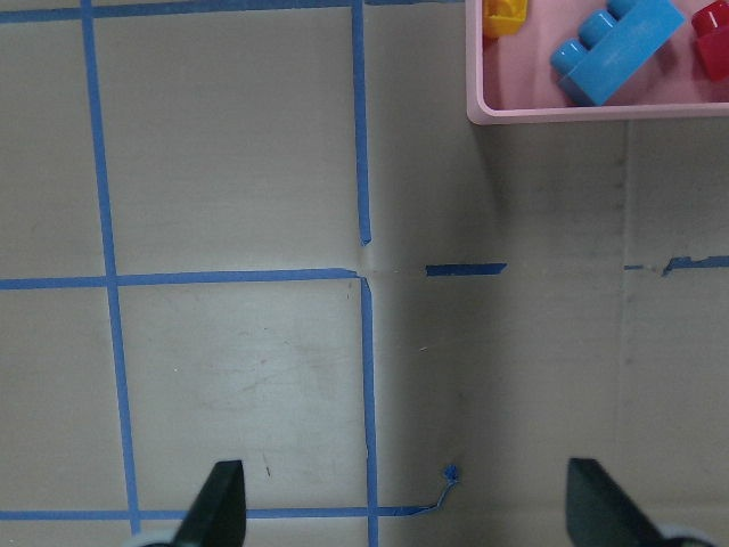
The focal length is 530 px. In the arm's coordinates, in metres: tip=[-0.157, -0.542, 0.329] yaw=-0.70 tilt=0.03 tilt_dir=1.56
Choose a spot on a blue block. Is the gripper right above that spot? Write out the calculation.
Blue block: pixel (621, 37)
Spot straight below the gripper: (390, 304)
Gap right in the picture ≈ 0.190 m
Gap up in the picture ≈ 0.219 m
Picture right, in the arm's axes = (cos(yaw), sin(yaw)) = (cos(-0.70), sin(-0.70)) = (0.765, -0.644)
Picture up, in the arm's axes = (-sin(yaw), cos(yaw)) = (0.644, 0.765)
Move = gap right × picture right + gap up × picture up = 0.190 × (0.765, -0.644) + 0.219 × (0.644, 0.765) = (0.286, 0.045) m
Goal = tip + move = (-0.157, -0.542) + (0.286, 0.045) = (0.129, -0.497) m
Length of the move = √(0.286² + 0.045²) = 0.290 m
Lined up (within 0.02 m)? 0.290 ≥ 0.02, so no
